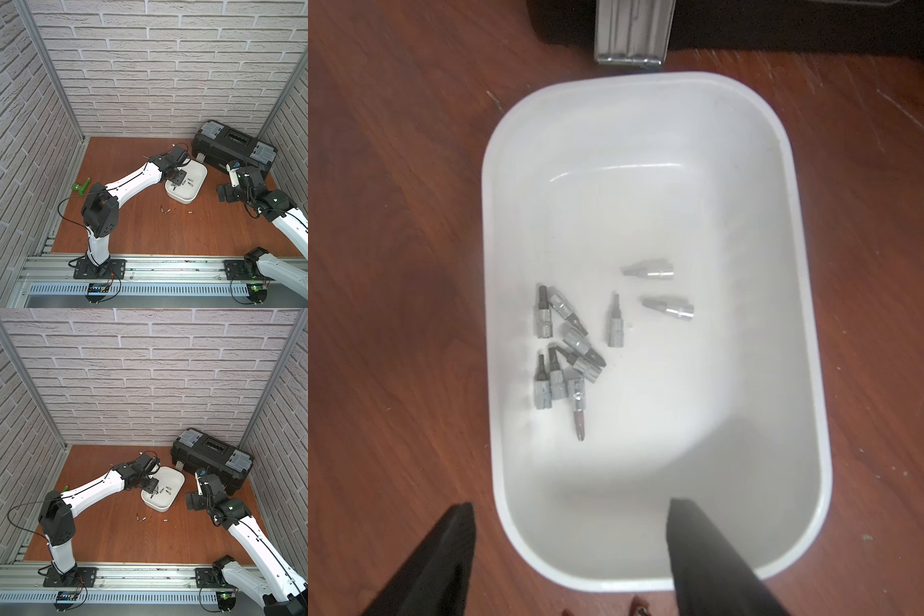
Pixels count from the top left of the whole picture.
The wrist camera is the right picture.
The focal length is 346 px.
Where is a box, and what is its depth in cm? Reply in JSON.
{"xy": [803, 319], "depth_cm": 19.5}
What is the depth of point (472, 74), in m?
0.270
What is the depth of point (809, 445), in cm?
17.7
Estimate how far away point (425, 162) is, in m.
0.265
